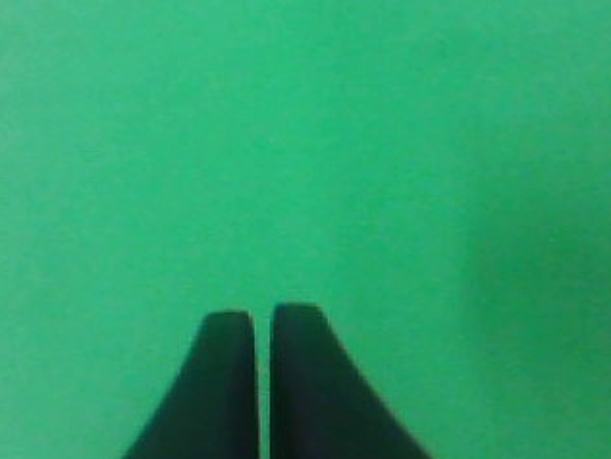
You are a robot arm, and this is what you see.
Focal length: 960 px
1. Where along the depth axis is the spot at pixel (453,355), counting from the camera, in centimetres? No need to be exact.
19
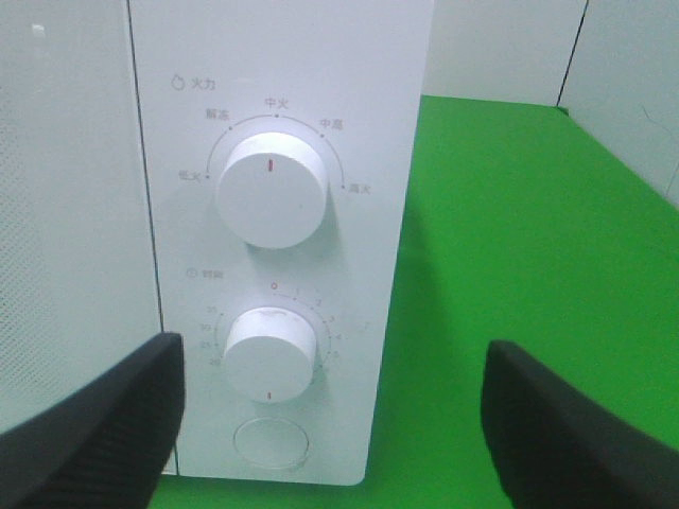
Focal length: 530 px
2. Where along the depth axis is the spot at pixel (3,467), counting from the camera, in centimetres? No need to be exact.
6
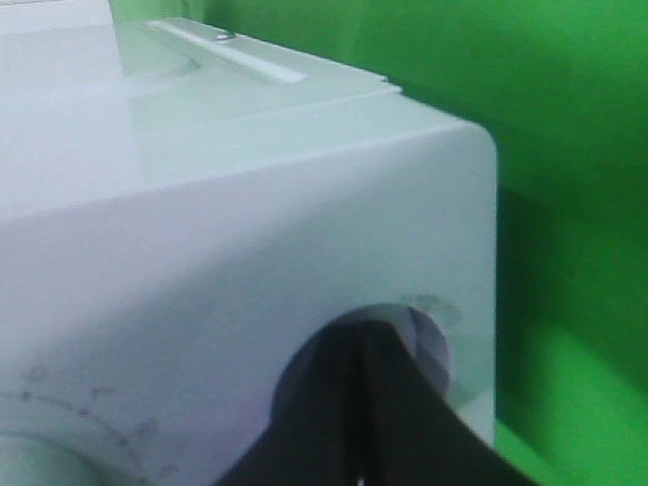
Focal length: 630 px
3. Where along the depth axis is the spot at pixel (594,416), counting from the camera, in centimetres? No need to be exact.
12
